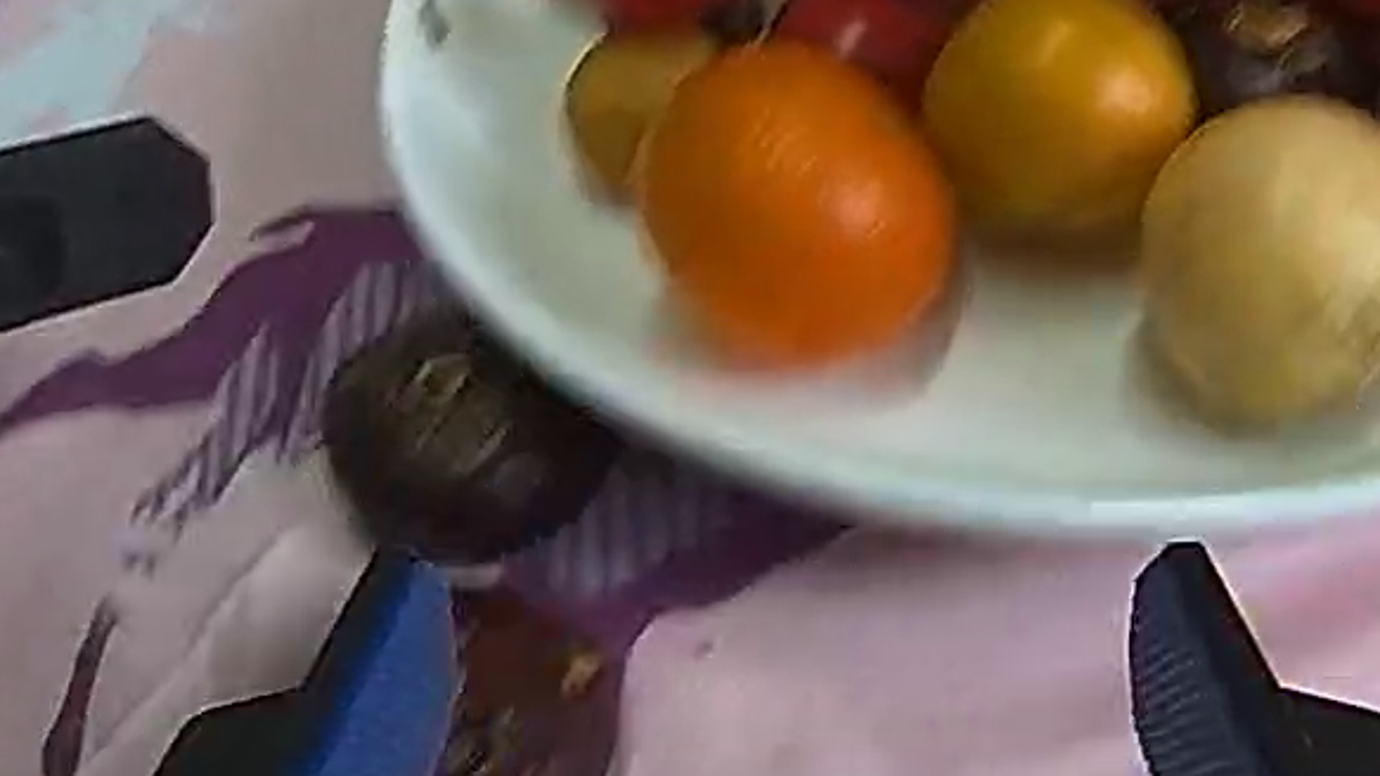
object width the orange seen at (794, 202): 3.9cm
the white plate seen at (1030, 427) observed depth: 20.0cm
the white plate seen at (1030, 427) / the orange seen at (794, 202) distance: 4.7cm
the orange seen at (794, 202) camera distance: 18.9cm
